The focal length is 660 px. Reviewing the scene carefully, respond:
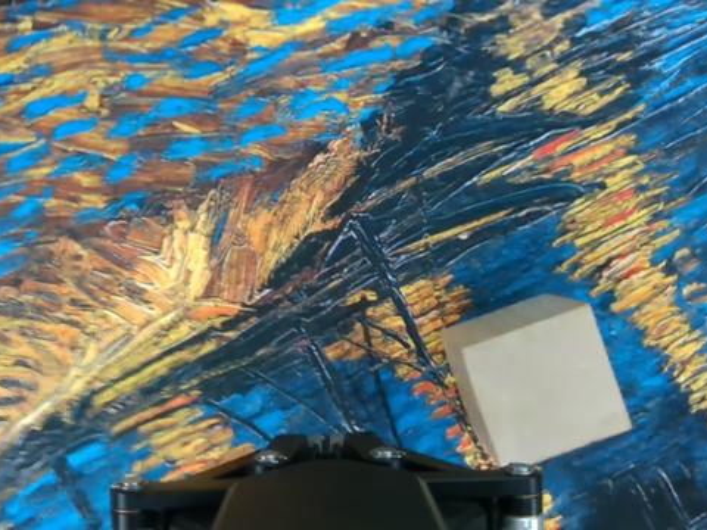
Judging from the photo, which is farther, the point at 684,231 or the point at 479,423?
the point at 684,231

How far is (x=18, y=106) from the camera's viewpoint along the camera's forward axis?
1.104 ft

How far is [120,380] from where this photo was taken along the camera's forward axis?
0.343 meters

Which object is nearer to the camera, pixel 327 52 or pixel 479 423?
pixel 479 423

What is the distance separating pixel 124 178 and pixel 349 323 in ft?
0.453

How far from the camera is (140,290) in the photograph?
1.121 ft

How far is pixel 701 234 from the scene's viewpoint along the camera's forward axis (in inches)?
13.85

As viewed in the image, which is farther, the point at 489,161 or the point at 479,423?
the point at 489,161

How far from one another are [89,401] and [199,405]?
5.7 centimetres

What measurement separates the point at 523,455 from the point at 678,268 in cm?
13.8

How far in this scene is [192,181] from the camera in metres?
0.341

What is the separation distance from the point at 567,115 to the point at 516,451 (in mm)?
172

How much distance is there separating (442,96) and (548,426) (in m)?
0.170

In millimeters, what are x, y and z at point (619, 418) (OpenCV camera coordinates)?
(115, 67, 292)

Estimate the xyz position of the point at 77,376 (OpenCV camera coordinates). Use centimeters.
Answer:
(-14.4, 5.8, 34.2)

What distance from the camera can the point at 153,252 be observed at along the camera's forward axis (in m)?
0.341

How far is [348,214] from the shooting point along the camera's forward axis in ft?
1.133

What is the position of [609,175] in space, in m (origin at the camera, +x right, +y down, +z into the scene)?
(0.131, -0.046, 0.349)

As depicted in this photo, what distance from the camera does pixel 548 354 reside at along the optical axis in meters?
0.291

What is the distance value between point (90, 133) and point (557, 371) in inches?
10.03

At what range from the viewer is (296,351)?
13.59 inches
